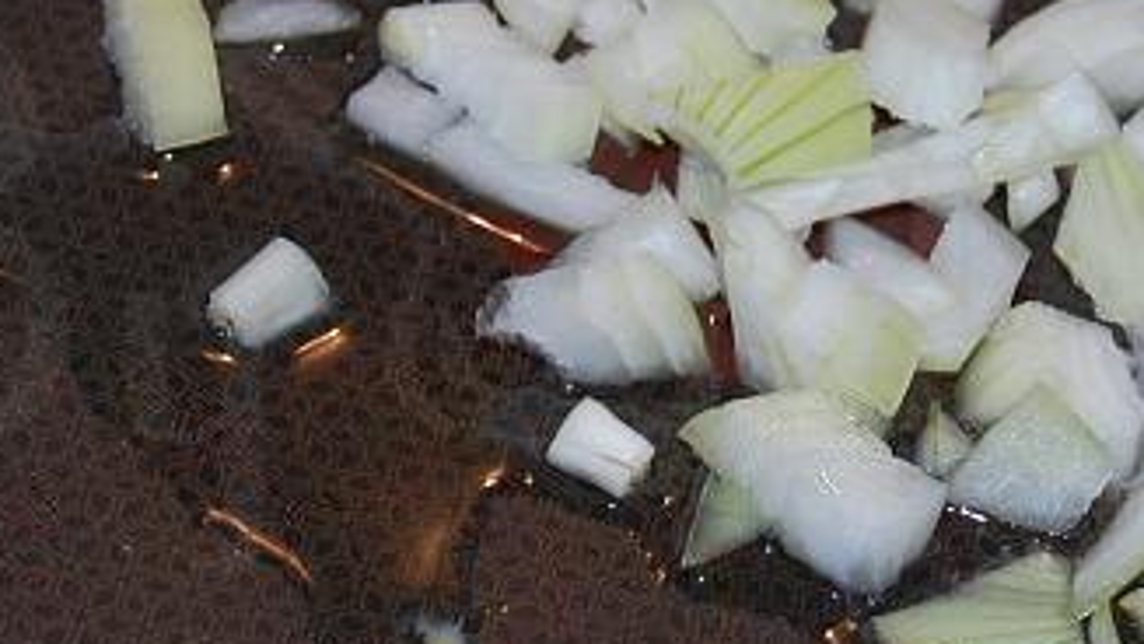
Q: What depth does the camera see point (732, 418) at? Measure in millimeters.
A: 381 mm
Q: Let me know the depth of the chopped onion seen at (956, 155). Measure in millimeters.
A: 403 mm
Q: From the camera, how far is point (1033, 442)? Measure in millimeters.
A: 384 mm
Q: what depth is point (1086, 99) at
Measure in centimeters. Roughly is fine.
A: 40 cm
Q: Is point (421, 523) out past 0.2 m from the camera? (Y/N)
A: Y
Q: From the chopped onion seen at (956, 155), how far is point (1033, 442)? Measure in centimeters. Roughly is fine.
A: 4 cm
